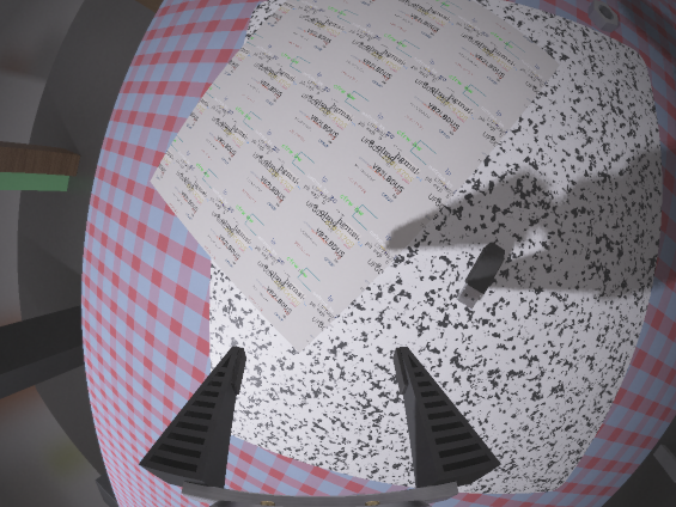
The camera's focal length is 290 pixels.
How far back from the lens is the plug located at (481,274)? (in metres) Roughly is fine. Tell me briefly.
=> The camera is 0.16 meters from the plug located at (481,274).
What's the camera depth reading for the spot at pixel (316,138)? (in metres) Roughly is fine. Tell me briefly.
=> 0.19 meters.
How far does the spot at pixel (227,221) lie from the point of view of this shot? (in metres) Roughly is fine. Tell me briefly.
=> 0.21 meters from the camera.
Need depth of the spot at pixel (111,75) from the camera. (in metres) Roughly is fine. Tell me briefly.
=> It's 1.38 meters away.
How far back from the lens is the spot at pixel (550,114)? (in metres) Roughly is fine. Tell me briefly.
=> About 0.15 meters.
